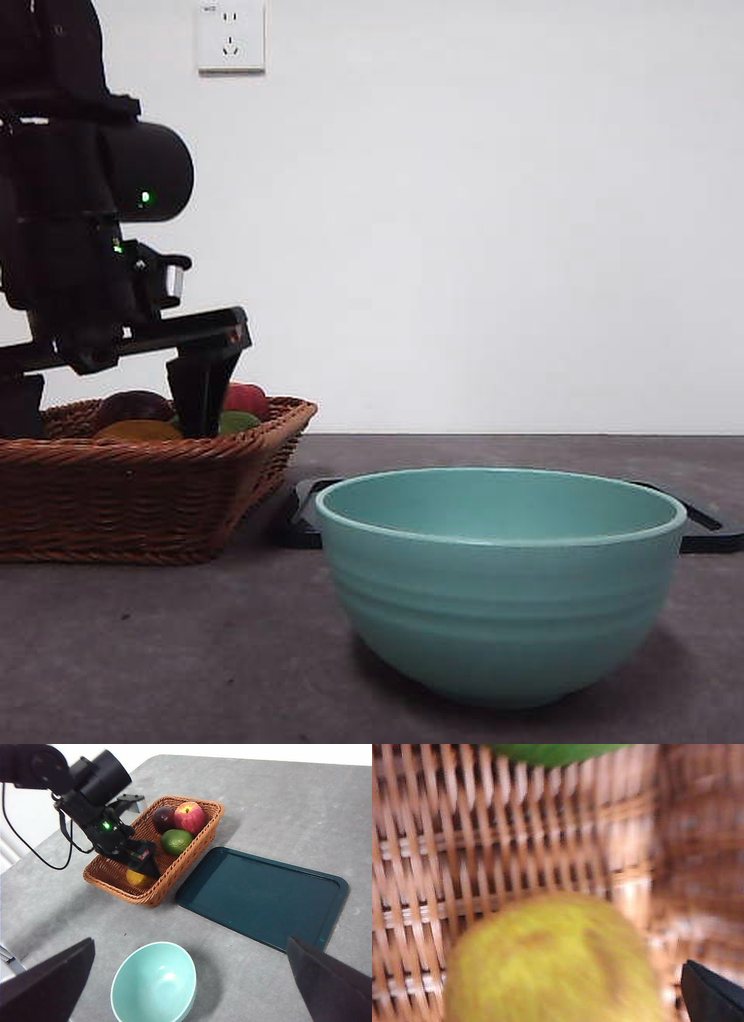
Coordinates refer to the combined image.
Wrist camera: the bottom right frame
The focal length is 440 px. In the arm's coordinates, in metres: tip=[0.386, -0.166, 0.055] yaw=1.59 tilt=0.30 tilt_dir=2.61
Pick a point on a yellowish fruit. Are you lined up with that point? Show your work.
Yellowish fruit: pixel (558, 1011)
Where the gripper would land: (524, 975)
Gap right in the image ~ 0.003 m
Gap up in the image ~ 0.003 m
Image right, in the arm's axes = (cos(yaw), sin(yaw)) = (cos(1.59), sin(1.59)) = (-0.019, 1.000)
Image up, in the arm's axes = (-sin(yaw), cos(yaw)) = (-1.000, -0.019)
Move = gap right * image right + gap up * image up = 0.003 * (-0.019, 1.000) + 0.003 * (-1.000, -0.019) = (-0.003, 0.003) m
Target = tip + move = (0.386, -0.166) + (-0.003, 0.003) = (0.383, -0.163) m
Distance to move = sqrt((-0.003)**2 + 0.003**2) = 0.004 m
Lined up (within 0.02 m)? 0.004 < 0.02, so yes
